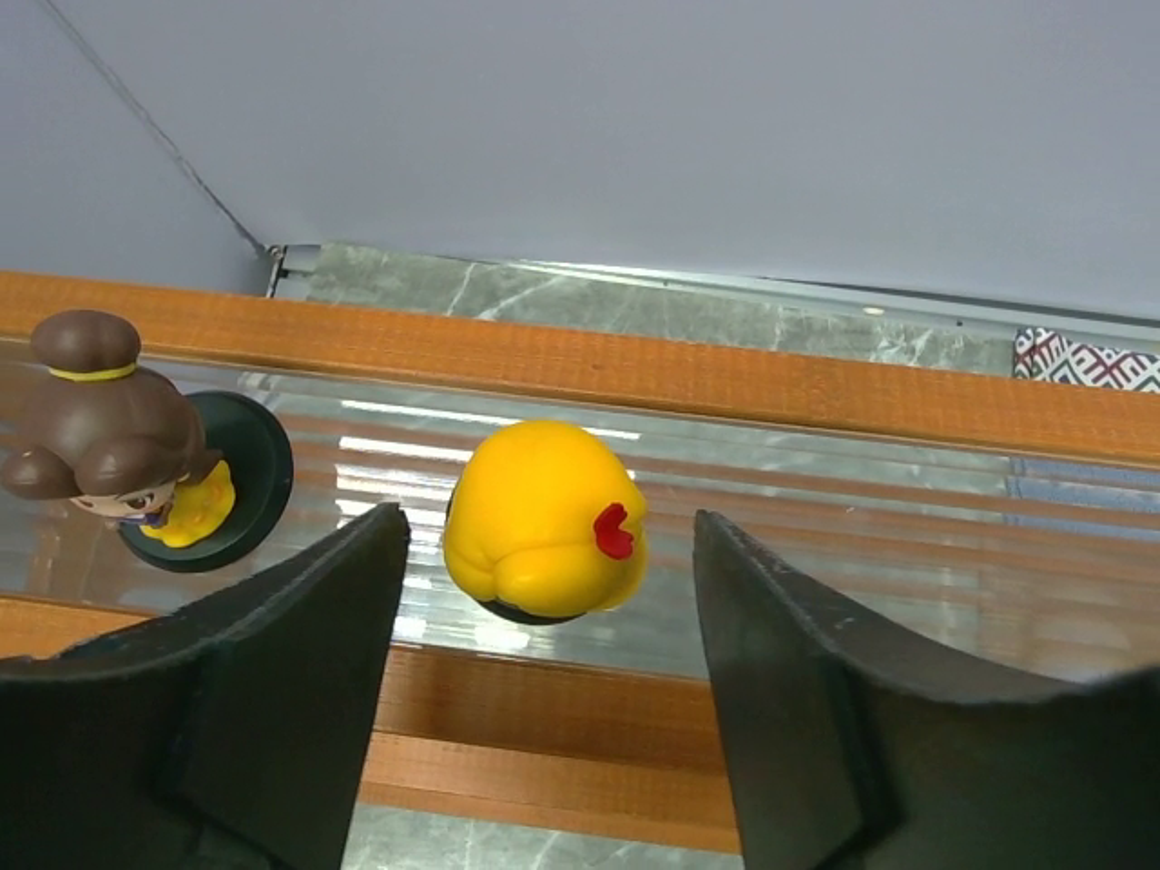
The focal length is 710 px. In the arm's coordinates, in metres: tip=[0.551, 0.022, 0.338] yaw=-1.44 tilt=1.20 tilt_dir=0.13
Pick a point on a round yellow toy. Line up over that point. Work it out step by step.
Round yellow toy: pixel (541, 544)
Spot straight below the gripper: (549, 523)
Gap right in the image ≈ 0.001 m
Gap up in the image ≈ -0.010 m
Image right, in the arm's axes = (cos(yaw), sin(yaw)) = (cos(-1.44), sin(-1.44)) = (0.130, -0.991)
Image up, in the arm's axes = (-sin(yaw), cos(yaw)) = (0.991, 0.130)
Move = gap right × image right + gap up × image up = 0.001 × (0.130, -0.991) + (-0.010) × (0.991, 0.130) = (-0.010, -0.002) m
Target = tip + move = (0.551, 0.022) + (-0.010, -0.002) = (0.541, 0.020) m
Distance to move = √((-0.010)² + (-0.002)²) = 0.010 m
Lined up already (within 0.02 m)? 0.010 < 0.02, so yes
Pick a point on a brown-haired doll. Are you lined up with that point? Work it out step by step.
Brown-haired doll: pixel (109, 444)
Spot straight below the gripper: (549, 523)
Gap right in the image ≈ -0.080 m
Gap up in the image ≈ 0.007 m
Image right, in the arm's axes = (cos(yaw), sin(yaw)) = (cos(-1.44), sin(-1.44)) = (0.130, -0.991)
Image up, in the arm's axes = (-sin(yaw), cos(yaw)) = (0.991, 0.130)
Move = gap right × image right + gap up × image up = -0.080 × (0.130, -0.991) + 0.007 × (0.991, 0.130) = (-0.003, 0.080) m
Target = tip + move = (0.551, 0.022) + (-0.003, 0.080) = (0.548, 0.102) m
Distance to move = √((-0.003)² + 0.080²) = 0.080 m
Lined up (within 0.02 m)? 0.080 ≥ 0.02, so no
